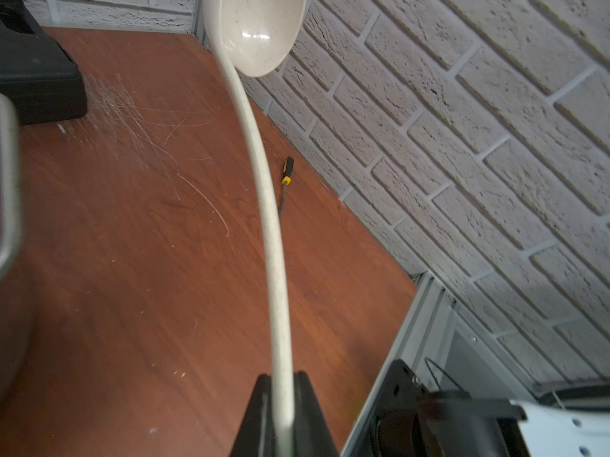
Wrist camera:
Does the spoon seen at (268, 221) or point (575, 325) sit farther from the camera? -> point (575, 325)
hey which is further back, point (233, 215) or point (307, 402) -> point (233, 215)
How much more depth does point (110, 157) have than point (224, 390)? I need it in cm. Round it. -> 6 cm
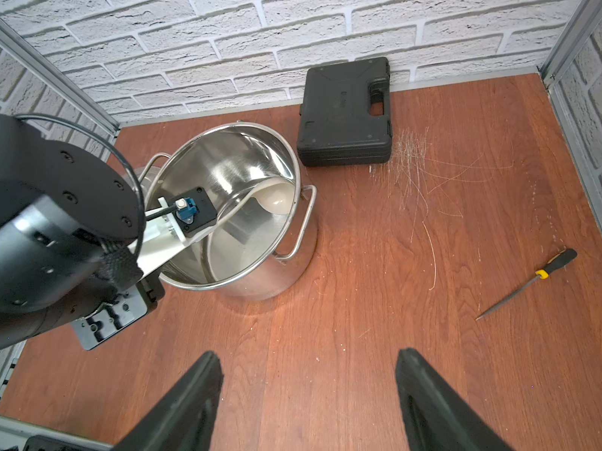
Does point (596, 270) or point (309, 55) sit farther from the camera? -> point (309, 55)
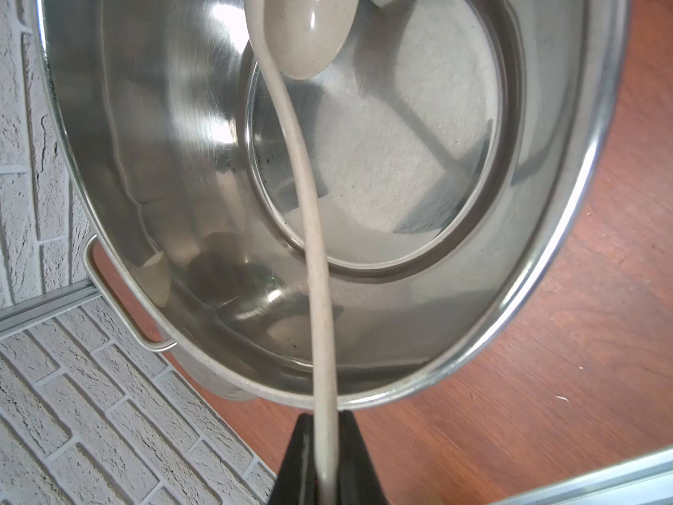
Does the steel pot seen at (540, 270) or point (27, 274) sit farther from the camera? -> point (27, 274)
